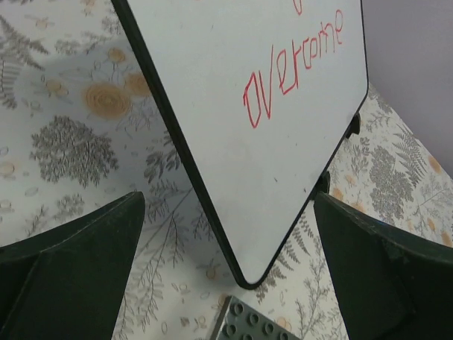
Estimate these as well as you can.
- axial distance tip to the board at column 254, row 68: 11 cm
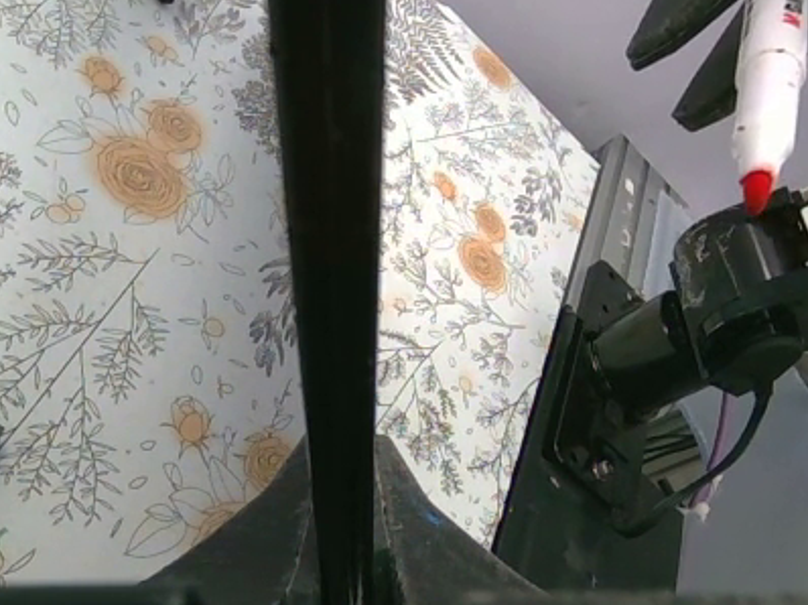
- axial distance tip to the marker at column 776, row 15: 4 cm
